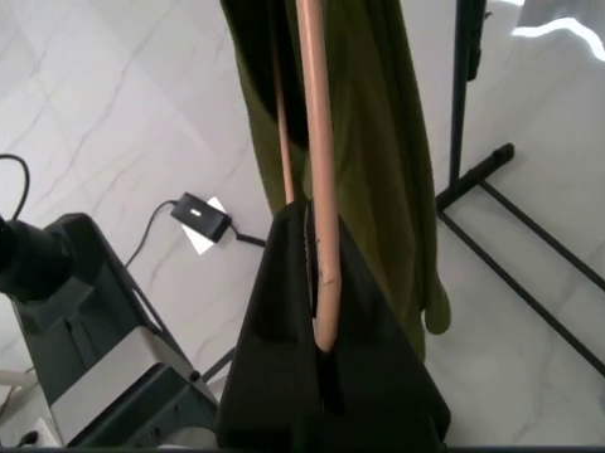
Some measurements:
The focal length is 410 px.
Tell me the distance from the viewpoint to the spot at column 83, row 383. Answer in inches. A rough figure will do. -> 17in.
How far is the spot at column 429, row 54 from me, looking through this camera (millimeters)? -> 1360mm.
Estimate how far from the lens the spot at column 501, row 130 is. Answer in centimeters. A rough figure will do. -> 119cm.
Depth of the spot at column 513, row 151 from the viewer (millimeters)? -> 1144mm.
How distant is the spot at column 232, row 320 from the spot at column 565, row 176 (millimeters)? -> 978mm.
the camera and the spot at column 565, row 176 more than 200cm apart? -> No.
